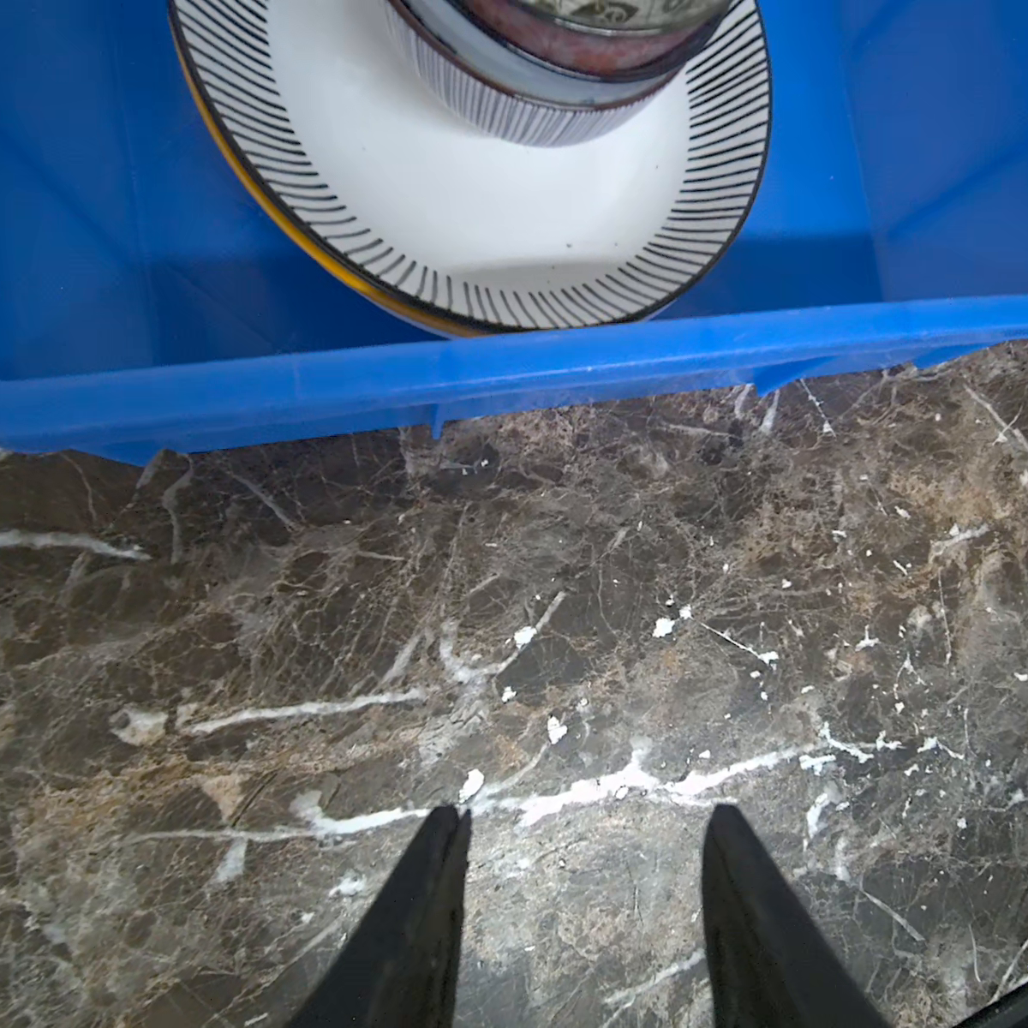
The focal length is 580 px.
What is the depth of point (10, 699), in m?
0.19
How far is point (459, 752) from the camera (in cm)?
23.3
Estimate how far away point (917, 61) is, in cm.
26.9
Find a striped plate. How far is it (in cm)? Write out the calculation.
Location: (484, 233)
Edge pixels: (234, 167), (763, 167)
Span in pixels = 763 - 234 = 529 px
Actual span ≈ 17.9 cm
Distance = focal length × actual span / span in pixels = 580 × 17.9 / 529 = 19.6 cm
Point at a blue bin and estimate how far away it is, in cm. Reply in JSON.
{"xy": [113, 315], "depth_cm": 18.3}
